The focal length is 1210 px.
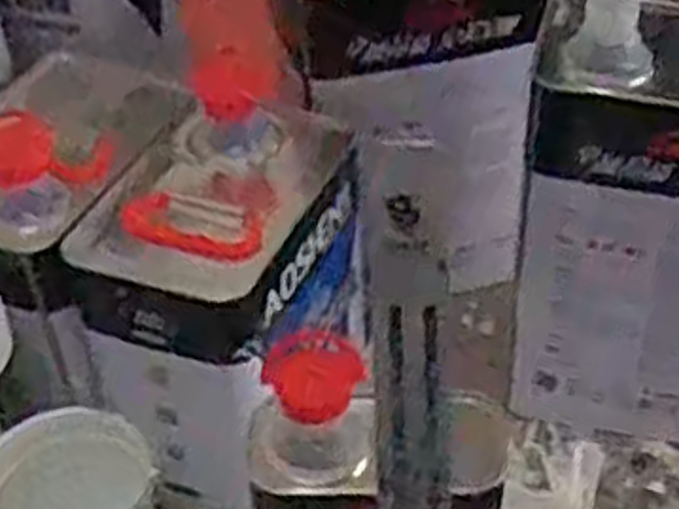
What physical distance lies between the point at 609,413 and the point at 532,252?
13.5 centimetres

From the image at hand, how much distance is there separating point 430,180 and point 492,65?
0.095m

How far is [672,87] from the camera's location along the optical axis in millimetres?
619

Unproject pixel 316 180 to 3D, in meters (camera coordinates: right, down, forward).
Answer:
(-0.013, -0.043, 0.729)

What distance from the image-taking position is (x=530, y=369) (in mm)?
759

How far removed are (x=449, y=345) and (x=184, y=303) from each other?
0.958ft

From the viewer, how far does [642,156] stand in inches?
24.94

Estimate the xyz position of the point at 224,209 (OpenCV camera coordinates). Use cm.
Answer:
(-6.2, -2.4, 66.9)

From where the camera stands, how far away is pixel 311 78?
75.5 centimetres

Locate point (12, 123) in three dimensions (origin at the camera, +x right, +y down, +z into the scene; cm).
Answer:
(-17.2, -6.8, 67.3)

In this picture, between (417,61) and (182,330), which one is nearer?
(182,330)

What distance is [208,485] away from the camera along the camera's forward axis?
709mm

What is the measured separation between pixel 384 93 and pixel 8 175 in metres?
0.232

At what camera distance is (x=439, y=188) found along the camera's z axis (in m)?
0.819

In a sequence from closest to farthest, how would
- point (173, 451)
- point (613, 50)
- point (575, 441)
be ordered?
point (613, 50) → point (173, 451) → point (575, 441)

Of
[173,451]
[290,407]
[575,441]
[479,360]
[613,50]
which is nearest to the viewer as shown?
[290,407]

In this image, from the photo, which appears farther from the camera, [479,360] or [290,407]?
[479,360]

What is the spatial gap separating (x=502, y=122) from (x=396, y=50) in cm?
8.9

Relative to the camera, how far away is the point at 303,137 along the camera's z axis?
28.83 inches

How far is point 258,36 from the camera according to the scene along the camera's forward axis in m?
0.922

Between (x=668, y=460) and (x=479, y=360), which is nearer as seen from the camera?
(x=668, y=460)

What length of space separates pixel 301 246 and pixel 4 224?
0.514 ft

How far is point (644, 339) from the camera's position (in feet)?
2.370
